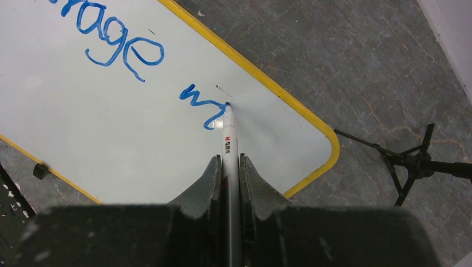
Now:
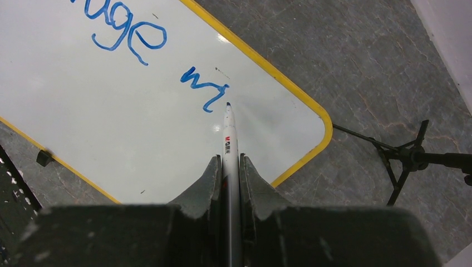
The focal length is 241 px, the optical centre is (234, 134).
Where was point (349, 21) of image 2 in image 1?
[353, 23]
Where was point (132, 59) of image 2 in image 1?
[128, 75]
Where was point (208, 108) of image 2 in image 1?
[209, 125]
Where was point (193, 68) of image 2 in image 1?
[192, 85]
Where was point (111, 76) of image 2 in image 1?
[107, 92]
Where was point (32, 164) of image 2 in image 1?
[29, 177]
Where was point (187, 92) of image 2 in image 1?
[186, 109]
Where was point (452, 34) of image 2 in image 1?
[460, 34]
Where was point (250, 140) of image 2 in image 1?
[253, 158]
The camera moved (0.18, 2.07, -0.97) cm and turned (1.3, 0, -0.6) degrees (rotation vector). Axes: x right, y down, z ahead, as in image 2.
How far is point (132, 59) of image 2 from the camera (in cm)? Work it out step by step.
Match in image 1: (128, 75)
Lens distortion: small
Corrected for the turn = (128, 75) rotated by (-1.3, 0, 0.6) degrees = (129, 80)
Disparity in y = 80 − 59 = 21 px
Pixels from centre = 80 − 134 = -54 px
Depth = (focal length × move down − pixels from centre × move ahead) ÷ disparity = (241 × 2.07 − (-54) × (-0.97)) ÷ 21 = (498.87 − 52.38) ÷ 21 = 446.49 ÷ 21 = 21.3 cm
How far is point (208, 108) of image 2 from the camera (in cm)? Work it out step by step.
Match in image 1: (209, 125)
Lens distortion: small
Corrected for the turn = (209, 125) rotated by (-1.3, 0, 0.6) degrees = (209, 130)
Disparity in y = 130 − 108 = 22 px
Pixels from centre = 130 − 134 = -4 px
Depth = (focal length × move down − pixels from centre × move ahead) ÷ disparity = (241 × 2.07 − (-4) × (-0.97)) ÷ 22 = (498.87 − 3.88) ÷ 22 = 494.99 ÷ 22 = 22.5 cm
